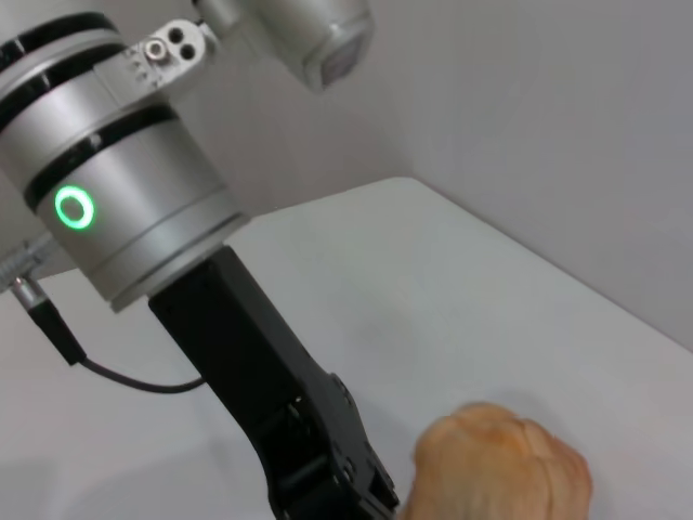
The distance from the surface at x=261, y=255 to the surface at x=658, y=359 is 35.5 centimetres.
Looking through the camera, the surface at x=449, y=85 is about 64.0 centimetres away.
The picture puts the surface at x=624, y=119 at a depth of 46.7 centimetres.
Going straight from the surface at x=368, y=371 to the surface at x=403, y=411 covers 4.9 centimetres.
